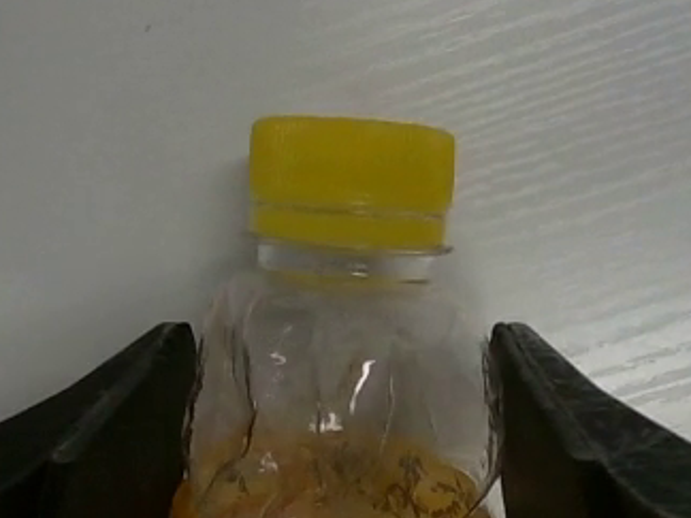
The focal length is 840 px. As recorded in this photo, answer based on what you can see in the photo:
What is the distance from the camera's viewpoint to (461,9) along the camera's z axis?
152mm

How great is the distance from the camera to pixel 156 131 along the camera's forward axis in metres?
0.155

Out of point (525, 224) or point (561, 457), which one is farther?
point (525, 224)

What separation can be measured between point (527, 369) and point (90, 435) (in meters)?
0.059

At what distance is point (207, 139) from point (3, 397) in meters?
0.064

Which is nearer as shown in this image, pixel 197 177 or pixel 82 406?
pixel 82 406

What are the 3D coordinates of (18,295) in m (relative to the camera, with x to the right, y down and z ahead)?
(-0.062, 0.007, 0.160)

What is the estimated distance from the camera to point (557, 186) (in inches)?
6.26

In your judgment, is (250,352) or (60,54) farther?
(60,54)

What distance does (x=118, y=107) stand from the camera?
154 millimetres

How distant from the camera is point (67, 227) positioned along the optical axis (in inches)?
6.23

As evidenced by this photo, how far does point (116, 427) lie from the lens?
10.2 cm

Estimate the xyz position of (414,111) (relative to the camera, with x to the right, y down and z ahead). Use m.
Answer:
(0.013, -0.028, 0.156)

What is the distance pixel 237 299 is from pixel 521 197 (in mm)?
60

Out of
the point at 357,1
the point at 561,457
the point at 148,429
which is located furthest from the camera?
the point at 357,1

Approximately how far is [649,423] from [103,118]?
109 mm

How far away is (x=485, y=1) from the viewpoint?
152 millimetres

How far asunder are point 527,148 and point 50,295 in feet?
0.312

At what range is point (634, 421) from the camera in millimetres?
96

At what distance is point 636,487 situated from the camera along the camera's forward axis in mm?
74

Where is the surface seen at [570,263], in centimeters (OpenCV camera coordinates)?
(4.4, 0.1, 16.2)

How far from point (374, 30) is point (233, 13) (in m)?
0.026

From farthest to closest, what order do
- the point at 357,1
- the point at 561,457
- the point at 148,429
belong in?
the point at 357,1, the point at 148,429, the point at 561,457
